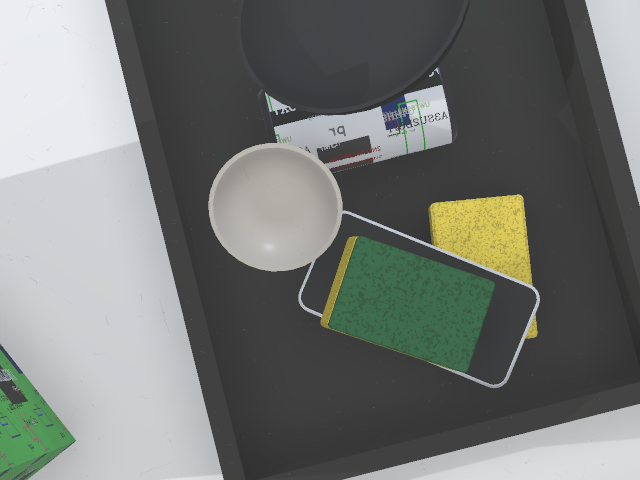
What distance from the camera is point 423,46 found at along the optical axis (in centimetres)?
107.0

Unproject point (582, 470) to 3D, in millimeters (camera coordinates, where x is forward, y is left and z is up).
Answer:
(1134, -178, -156)

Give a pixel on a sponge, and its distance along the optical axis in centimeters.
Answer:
[408, 303], 105.4 centimeters

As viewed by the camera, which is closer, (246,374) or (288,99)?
(288,99)

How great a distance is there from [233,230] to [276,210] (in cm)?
3.1

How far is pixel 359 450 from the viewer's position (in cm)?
108.7

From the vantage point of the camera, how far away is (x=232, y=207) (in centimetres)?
108.7

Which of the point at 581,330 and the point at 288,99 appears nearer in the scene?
the point at 288,99

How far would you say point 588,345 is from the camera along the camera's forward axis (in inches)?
44.73

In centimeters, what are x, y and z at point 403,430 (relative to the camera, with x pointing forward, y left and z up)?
(113.2, -5.7, -12.9)

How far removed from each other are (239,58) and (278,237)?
136 mm

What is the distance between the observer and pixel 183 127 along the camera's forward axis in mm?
1144

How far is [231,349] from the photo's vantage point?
44.70 inches

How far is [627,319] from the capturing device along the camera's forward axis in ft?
3.724

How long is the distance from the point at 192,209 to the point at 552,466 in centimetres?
30.1

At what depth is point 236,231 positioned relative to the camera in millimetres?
1088

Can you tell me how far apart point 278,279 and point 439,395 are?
13.5 centimetres
